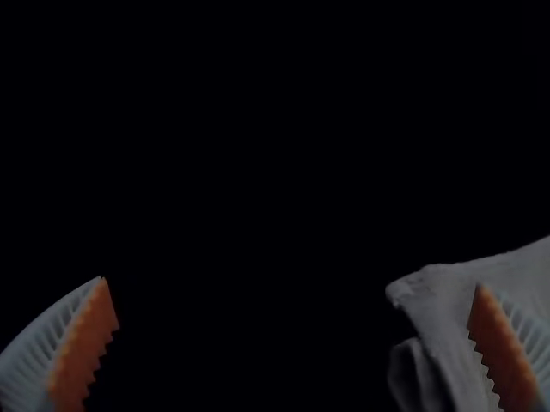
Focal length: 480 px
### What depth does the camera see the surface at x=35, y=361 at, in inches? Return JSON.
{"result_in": 3.2}

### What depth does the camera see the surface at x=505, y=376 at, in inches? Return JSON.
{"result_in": 3.6}

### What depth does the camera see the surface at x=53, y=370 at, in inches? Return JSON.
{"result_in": 3.2}

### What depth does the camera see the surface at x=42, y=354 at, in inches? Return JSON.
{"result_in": 3.3}

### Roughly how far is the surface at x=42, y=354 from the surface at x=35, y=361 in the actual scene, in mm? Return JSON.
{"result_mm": 3}

